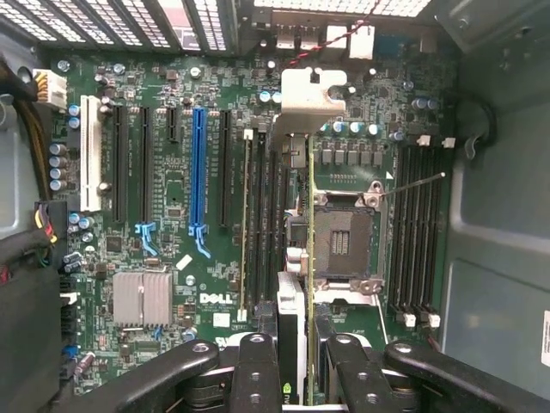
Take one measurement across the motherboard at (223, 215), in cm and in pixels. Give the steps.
Actual size ≈ 30.3 cm
Opposite edges: (70, 223), (446, 204)
Size in the image = √((446 − 70)² + (223 − 204)²) = 376 px
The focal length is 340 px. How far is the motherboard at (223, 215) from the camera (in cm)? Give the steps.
Distance from the camera = focal length × actual size ÷ size in the image = 340 × 30.3 ÷ 376 = 27.4 cm
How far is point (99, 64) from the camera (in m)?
0.259
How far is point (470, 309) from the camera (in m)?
0.252
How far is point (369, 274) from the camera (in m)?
0.279
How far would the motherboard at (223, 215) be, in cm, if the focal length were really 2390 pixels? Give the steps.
Distance from the camera = focal length × actual size ÷ size in the image = 2390 × 30.3 ÷ 376 = 192.6 cm
